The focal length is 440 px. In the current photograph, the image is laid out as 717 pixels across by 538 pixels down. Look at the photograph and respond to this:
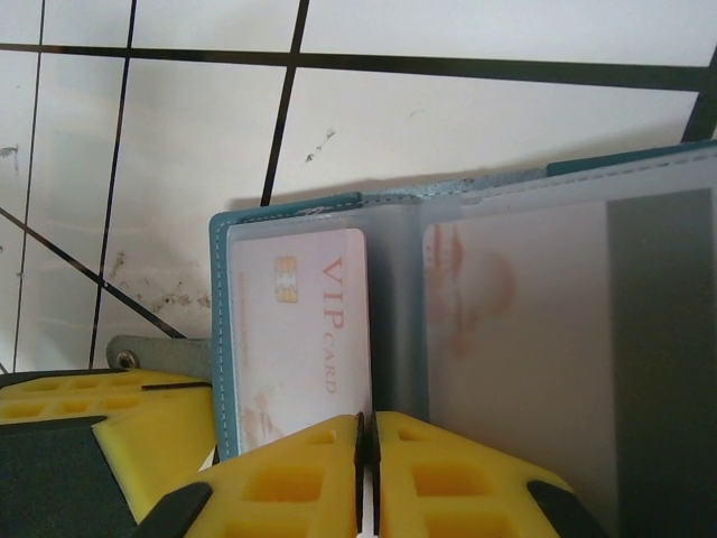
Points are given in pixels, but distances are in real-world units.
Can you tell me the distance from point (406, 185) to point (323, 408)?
0.056 metres

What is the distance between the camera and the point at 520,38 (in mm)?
89

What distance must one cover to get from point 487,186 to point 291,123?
6.4cm

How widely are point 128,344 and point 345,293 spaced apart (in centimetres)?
12.3

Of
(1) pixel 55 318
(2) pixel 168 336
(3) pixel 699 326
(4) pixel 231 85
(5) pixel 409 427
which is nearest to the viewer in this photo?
(3) pixel 699 326

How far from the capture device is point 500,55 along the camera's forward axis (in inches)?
3.60

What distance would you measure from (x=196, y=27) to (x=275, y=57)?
0.045 m

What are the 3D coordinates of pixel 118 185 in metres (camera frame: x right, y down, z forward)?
(-0.104, -0.038, 0.190)

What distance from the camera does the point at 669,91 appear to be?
7.5 cm

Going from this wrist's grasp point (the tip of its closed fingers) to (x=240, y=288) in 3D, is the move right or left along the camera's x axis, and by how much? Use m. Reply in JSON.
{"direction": "left", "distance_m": 0.036}

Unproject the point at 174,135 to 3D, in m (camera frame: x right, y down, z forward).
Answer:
(-0.068, -0.052, 0.164)

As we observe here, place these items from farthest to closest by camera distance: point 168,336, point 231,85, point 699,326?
1. point 168,336
2. point 231,85
3. point 699,326

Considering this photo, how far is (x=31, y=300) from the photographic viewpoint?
0.838ft

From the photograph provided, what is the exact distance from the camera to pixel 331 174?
4.69 inches

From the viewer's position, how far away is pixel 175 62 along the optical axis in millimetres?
162

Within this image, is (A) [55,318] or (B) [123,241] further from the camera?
(A) [55,318]

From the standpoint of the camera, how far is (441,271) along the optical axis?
0.287 feet

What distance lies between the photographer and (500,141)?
0.301 feet

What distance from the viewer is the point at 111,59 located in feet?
0.627

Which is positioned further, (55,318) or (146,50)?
(55,318)

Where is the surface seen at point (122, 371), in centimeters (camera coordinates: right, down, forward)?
(-8.4, 3.5, 15.7)

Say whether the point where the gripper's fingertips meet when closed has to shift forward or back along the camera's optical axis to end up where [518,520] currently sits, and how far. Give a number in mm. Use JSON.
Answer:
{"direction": "back", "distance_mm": 38}

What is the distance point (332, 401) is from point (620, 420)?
5.8cm

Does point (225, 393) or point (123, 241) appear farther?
point (123, 241)

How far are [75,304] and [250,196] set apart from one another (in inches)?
5.52

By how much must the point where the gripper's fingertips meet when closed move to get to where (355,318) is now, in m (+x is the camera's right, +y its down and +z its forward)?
(-0.003, -0.025, 0.002)

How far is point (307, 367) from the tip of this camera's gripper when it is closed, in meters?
0.023
